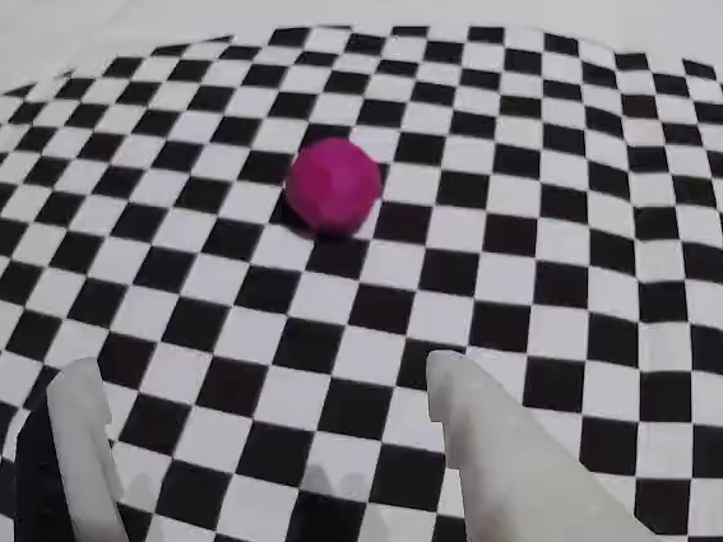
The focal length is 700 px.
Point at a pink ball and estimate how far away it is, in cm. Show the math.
Pixel: (334, 180)
Edges: (307, 223), (357, 148)
Span in pixels = √((357 - 307)² + (223 - 148)²) = 90 px
Actual span ≈ 3.2 cm
Distance from the camera = focal length · actual span / span in pixels = 700 · 3.2 / 90 = 24.9 cm
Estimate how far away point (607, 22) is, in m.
0.360
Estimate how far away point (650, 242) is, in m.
0.252
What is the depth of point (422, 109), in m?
0.303
